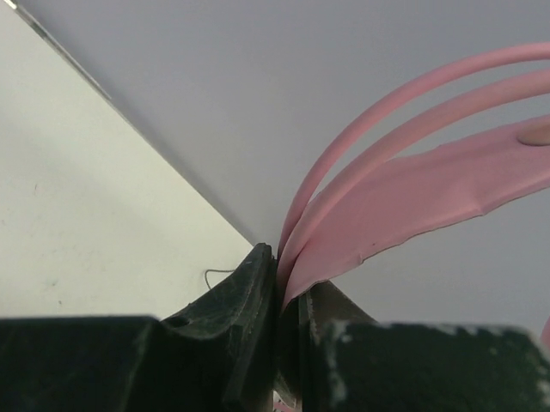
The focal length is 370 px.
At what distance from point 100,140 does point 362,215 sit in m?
0.61

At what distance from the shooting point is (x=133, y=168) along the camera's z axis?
0.66 metres

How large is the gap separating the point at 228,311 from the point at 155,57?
557mm

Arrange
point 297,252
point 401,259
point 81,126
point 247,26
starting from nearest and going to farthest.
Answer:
point 297,252, point 247,26, point 81,126, point 401,259

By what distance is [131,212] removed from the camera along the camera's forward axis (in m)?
0.64

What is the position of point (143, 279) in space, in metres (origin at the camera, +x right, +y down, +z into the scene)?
(-0.217, 0.122, 0.632)

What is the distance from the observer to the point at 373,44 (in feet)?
1.42

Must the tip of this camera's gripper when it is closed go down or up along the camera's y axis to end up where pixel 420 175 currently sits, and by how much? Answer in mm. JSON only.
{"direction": "up", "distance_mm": 26}

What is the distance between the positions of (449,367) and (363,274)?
0.83 meters

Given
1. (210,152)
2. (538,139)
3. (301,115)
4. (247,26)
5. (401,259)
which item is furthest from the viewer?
(401,259)

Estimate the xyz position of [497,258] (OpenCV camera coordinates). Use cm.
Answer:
(40.6, 9.6, 64.8)

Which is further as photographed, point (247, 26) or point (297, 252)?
point (247, 26)

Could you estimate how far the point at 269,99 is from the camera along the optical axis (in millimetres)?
547

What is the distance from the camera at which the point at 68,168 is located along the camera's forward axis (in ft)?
1.87

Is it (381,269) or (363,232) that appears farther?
(381,269)

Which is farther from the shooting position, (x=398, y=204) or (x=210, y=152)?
(x=210, y=152)

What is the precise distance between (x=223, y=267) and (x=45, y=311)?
335 mm

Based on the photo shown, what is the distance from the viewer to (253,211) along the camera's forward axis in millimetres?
778

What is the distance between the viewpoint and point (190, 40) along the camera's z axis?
0.52 meters

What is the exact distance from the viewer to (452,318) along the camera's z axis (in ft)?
2.79

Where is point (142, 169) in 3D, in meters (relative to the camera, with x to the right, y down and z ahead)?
(-0.232, -0.064, 0.668)

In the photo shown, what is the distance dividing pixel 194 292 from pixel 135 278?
12.5 centimetres

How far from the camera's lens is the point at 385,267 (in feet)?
2.56

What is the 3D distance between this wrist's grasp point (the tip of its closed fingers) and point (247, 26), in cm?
40.6

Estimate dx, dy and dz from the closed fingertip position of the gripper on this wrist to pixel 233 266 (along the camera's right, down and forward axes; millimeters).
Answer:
(-92, 110, 650)

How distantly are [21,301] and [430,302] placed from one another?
0.77 metres

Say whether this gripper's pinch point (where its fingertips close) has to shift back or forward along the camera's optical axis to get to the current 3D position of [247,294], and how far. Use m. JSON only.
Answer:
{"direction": "back", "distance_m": 0.056}
